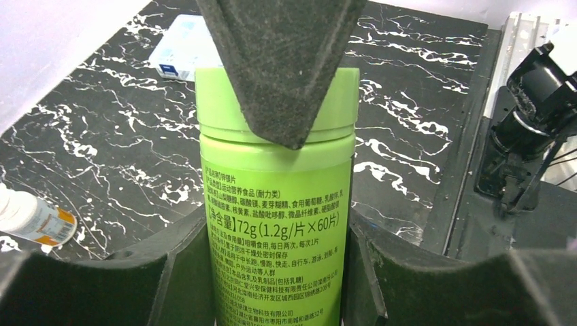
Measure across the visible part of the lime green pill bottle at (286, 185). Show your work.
Physical size ≈ 4.5 cm
Edge pixels: (203, 185), (351, 185)
Size in pixels = 351 - 203 = 148 px
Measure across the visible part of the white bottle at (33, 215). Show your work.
Physical size ≈ 5.2 cm
Edge pixels: (26, 239), (40, 198)
Size in pixels = √((40 - 26)² + (239 - 198)²) = 43 px
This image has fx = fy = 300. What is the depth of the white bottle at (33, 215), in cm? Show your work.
Depth = focal length × physical size / size in pixels = 300 × 5.2 / 43 = 36.3 cm
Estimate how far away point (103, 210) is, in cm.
42.7
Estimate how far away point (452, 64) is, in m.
0.500
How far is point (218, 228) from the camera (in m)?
0.088
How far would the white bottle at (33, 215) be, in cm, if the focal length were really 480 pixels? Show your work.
Depth = focal length × physical size / size in pixels = 480 × 5.2 / 43 = 58.0 cm
